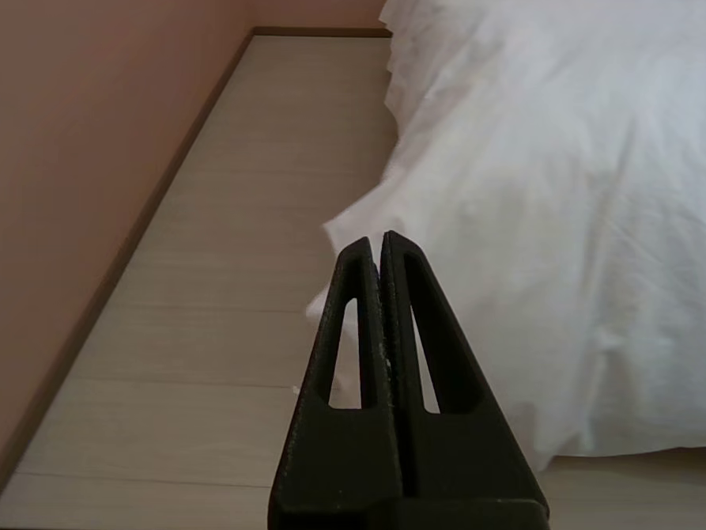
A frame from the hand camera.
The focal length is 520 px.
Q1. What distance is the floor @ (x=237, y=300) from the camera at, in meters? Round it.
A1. Its depth is about 1.11 m.

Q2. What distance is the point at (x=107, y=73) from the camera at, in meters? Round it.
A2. Its depth is about 1.09 m.

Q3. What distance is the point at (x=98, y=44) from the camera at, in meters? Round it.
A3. Its depth is about 1.05 m.

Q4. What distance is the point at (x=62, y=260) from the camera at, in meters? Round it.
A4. Its depth is about 0.94 m.

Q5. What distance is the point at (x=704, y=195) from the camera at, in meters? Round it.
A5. Its depth is about 0.53 m.

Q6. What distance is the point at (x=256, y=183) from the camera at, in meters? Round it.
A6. Its depth is about 1.48 m.

